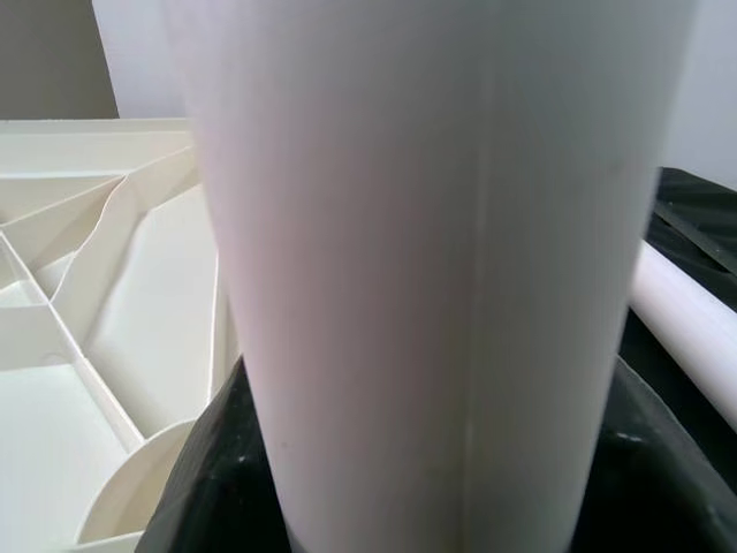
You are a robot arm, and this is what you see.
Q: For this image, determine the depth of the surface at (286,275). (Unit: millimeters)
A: 53 millimeters
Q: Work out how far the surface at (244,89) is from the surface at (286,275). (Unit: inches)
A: 0.8 inches
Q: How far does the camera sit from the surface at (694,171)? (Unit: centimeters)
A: 47.1 centimeters
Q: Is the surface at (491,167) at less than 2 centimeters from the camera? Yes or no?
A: no
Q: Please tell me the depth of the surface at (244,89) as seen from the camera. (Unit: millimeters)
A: 47 millimeters
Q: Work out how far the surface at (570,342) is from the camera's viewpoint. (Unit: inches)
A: 2.1 inches
